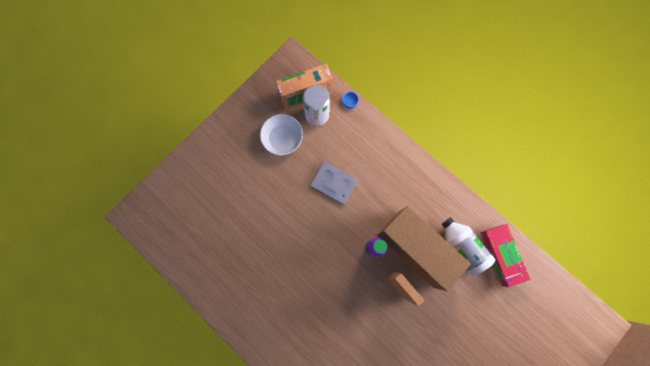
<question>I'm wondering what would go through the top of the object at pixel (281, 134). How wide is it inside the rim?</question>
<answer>0.108 meters</answer>
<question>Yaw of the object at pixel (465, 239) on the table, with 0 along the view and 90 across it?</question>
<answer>36 deg</answer>
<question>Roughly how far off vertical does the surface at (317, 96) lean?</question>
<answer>90 deg</answer>
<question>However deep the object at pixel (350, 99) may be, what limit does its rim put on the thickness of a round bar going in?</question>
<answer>0.041 meters</answer>
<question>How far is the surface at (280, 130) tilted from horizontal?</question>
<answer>1 deg</answer>
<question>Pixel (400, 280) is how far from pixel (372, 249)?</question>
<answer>0.093 meters</answer>
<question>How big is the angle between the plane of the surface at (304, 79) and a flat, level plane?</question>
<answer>0 deg</answer>
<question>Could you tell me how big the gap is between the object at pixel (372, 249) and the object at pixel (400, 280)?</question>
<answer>0.051 meters</answer>
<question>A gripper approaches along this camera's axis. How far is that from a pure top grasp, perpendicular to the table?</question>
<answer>11 deg</answer>
